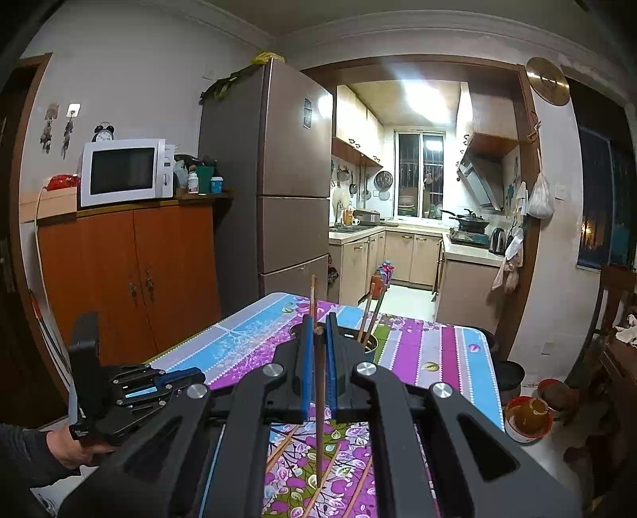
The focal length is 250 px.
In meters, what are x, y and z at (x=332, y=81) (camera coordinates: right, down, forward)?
(0.103, -1.423, 1.527)

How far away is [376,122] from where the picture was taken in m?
2.852

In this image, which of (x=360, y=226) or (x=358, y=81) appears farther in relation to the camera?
(x=360, y=226)

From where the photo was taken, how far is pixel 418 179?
3.290 meters

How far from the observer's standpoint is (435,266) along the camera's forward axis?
113.98 inches

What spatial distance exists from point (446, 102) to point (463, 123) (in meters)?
0.551

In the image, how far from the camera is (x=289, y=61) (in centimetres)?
145.4

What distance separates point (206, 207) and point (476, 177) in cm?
238.8

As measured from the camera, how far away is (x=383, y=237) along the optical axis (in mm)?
3033

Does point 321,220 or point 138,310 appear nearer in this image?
point 138,310

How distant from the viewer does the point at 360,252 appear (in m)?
2.312

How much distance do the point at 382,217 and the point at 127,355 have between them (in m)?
3.463

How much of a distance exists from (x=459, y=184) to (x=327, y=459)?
3.574 meters

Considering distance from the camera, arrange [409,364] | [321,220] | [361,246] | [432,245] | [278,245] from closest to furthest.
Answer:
[409,364]
[278,245]
[321,220]
[361,246]
[432,245]

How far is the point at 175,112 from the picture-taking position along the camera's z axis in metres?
1.027

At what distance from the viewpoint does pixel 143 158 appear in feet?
2.225

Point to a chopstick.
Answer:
(319, 399)

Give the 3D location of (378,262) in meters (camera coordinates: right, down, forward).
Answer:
(0.722, -0.016, 2.940)
